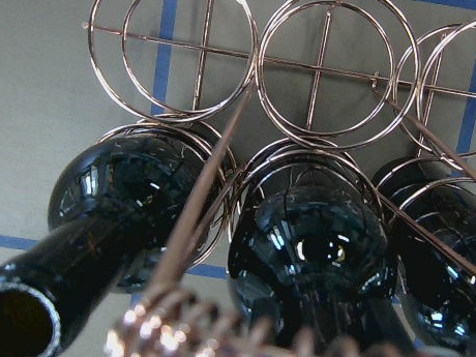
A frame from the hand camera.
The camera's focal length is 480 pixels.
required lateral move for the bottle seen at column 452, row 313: right
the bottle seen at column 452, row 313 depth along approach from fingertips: 5 cm
